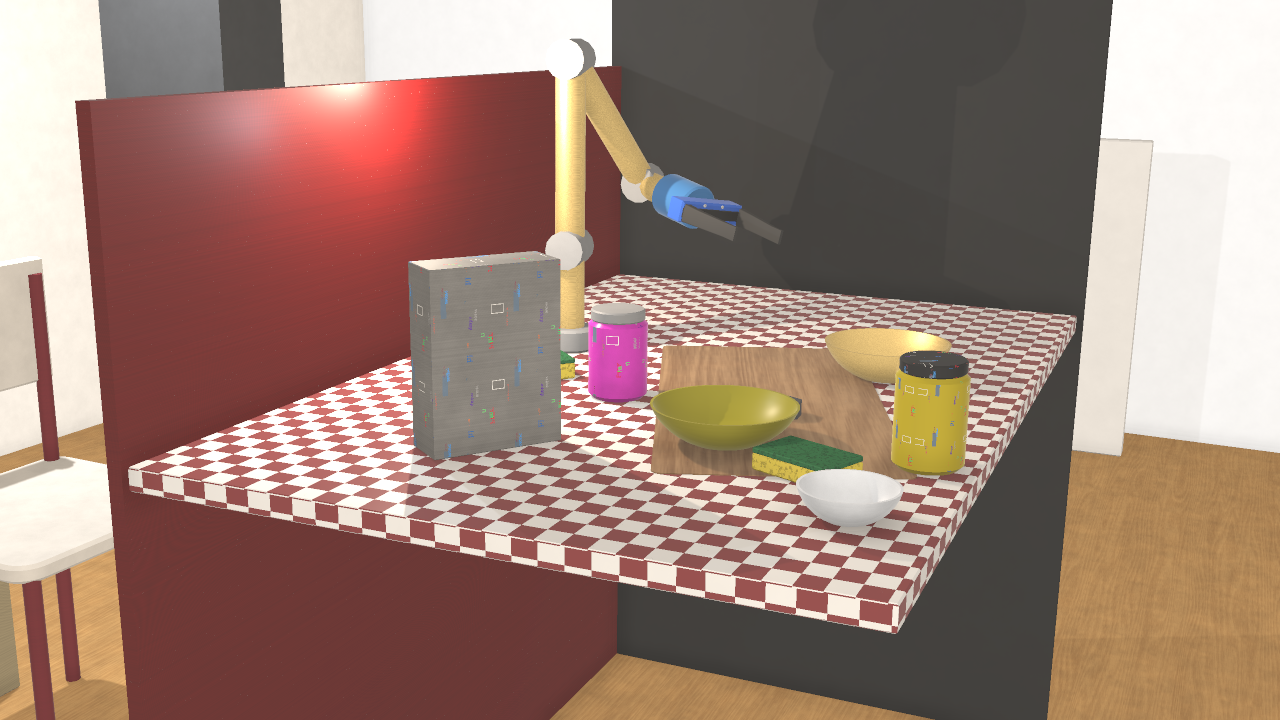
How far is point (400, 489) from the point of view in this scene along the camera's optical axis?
1449 mm

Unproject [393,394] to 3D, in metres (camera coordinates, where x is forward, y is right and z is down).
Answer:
(1.811, -0.326, 0.046)

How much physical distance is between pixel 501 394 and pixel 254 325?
343 millimetres

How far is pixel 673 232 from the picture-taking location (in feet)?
8.562

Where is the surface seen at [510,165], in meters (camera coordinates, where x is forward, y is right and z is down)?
(2.227, -0.210, -0.316)

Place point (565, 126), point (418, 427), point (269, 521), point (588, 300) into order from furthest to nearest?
point (588, 300), point (565, 126), point (269, 521), point (418, 427)

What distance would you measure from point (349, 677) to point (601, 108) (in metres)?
0.901

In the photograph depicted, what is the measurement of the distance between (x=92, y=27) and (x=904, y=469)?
3.535m

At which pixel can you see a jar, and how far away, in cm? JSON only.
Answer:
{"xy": [617, 352], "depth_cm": 176.3}

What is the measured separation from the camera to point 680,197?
2030 millimetres

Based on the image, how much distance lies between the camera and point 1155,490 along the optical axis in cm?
390.9

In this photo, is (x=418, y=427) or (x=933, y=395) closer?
(x=933, y=395)

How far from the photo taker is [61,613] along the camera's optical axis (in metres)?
2.688

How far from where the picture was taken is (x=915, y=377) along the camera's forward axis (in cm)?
148.9

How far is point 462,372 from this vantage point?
5.045 feet

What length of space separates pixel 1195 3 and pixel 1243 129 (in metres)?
0.403

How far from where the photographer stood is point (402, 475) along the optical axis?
149.3cm

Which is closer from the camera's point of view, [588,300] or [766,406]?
[766,406]
